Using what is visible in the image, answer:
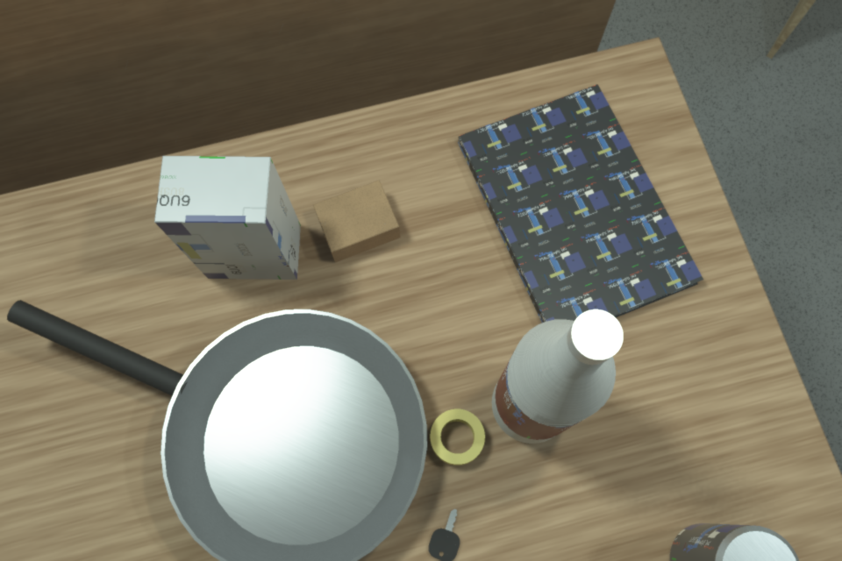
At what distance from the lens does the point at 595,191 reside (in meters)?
0.780

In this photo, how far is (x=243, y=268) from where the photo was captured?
2.426 feet

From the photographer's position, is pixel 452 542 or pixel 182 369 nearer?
pixel 452 542

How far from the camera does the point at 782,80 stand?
1.904 m

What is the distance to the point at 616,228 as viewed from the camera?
2.521ft

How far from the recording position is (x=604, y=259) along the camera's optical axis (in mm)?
759

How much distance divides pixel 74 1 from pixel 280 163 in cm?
24.8

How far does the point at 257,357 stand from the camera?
0.743 metres

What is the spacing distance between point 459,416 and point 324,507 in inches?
5.92

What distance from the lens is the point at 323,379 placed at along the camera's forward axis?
2.423 feet

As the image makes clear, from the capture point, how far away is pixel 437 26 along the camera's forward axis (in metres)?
0.923

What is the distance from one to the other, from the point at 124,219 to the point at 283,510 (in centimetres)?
34.6

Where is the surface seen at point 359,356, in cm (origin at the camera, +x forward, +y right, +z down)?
(73.7, -6.0, 7.4)

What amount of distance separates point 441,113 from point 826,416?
1294 mm

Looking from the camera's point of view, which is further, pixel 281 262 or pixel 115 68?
pixel 115 68

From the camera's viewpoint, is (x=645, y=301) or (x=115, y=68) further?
(x=115, y=68)

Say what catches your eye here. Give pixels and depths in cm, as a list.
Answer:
- book (577, 209): 77.4 cm
- box (229, 216): 62.2 cm

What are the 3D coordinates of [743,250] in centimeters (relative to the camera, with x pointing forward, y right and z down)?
(77.8, 33.2, -3.1)
